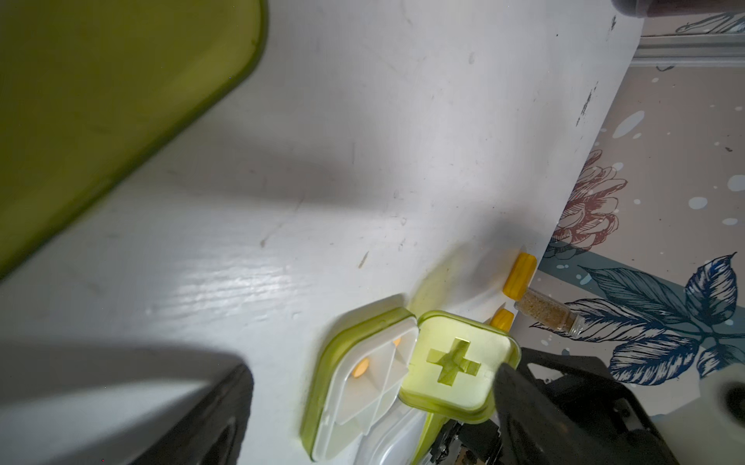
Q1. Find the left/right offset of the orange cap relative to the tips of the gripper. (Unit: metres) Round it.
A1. Measured left/right from the fingertips, the orange cap sits 0.23 m to the right.

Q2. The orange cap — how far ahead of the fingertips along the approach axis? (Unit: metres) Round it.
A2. Ignoring sideways offset, the orange cap is ahead of the fingertips along the gripper's pointing direction by 0.26 m.

